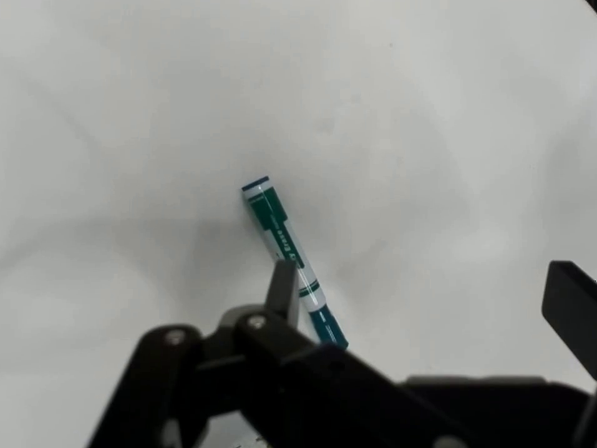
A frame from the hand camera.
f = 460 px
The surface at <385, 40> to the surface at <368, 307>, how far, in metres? Around 0.189 m
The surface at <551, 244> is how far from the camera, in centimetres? Around 33.4 cm
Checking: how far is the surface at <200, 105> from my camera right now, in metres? Around 0.312 m
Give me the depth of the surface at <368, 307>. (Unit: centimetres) Around 33.2 cm
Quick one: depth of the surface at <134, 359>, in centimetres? Around 10.4 cm
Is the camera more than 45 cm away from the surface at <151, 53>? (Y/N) N
